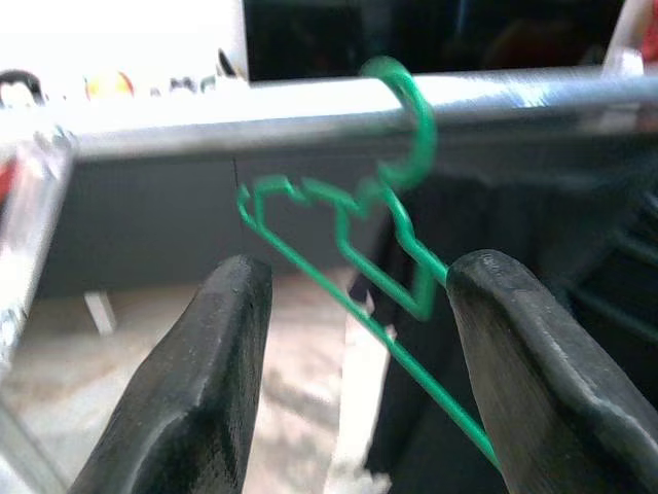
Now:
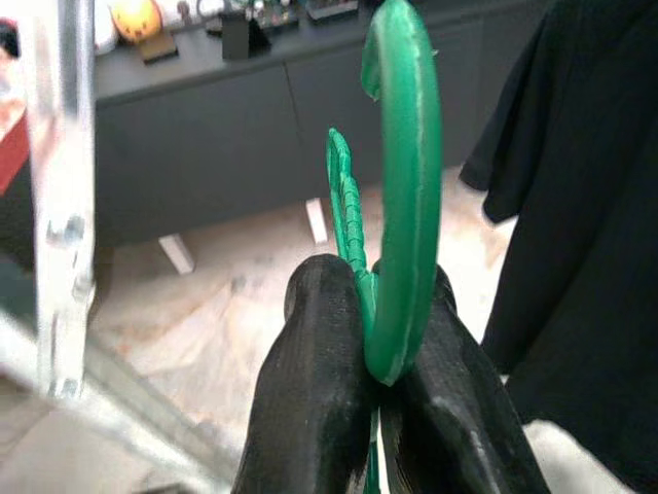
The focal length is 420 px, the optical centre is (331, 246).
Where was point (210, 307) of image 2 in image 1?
[124, 370]
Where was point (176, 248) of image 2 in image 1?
[100, 306]
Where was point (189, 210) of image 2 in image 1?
[121, 273]
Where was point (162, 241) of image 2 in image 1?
[87, 297]
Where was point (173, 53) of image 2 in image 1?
hidden
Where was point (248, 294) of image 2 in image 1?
hidden
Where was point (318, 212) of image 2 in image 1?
hidden
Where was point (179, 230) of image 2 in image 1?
[107, 290]
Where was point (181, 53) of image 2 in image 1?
hidden
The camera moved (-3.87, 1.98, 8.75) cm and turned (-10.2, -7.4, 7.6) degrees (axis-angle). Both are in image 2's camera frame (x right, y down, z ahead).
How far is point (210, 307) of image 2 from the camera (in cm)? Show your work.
In image 1: (124, 370)
Lens distortion: small
Corrected for the turn = (124, 370) rotated by (10.2, 7.4, -7.6) degrees = (206, 308)
Disparity in x = 206 - 210 = -4 px, too small to triangulate
Depth ≈ 103.2 cm
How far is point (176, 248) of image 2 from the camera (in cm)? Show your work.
In image 1: (100, 306)
Lens distortion: small
Corrected for the turn = (100, 306) rotated by (10.2, 7.4, -7.6) degrees = (173, 254)
Disparity in y = 254 - 248 = 6 px, too small to triangulate
Depth ≈ 101.1 cm
